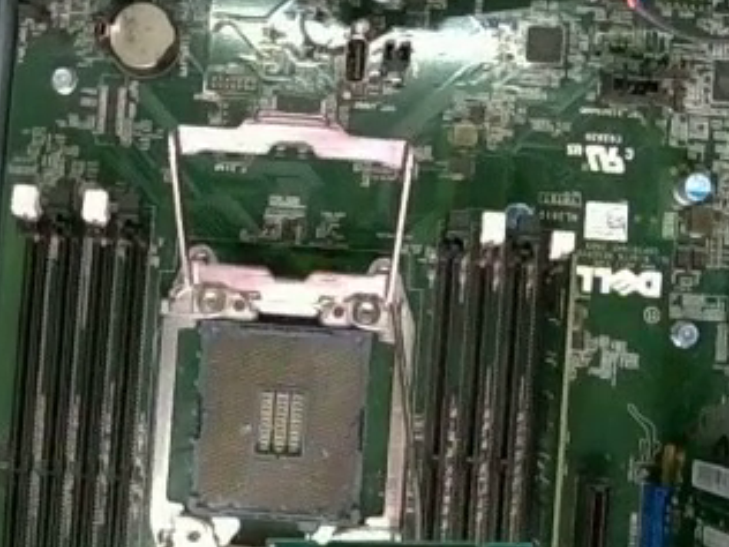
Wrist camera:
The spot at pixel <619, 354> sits 279 millimeters from the camera.
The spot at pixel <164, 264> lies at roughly 275 millimeters from the camera.
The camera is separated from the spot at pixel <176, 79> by 280 millimeters.
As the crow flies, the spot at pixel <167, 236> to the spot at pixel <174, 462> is 68 millimeters.
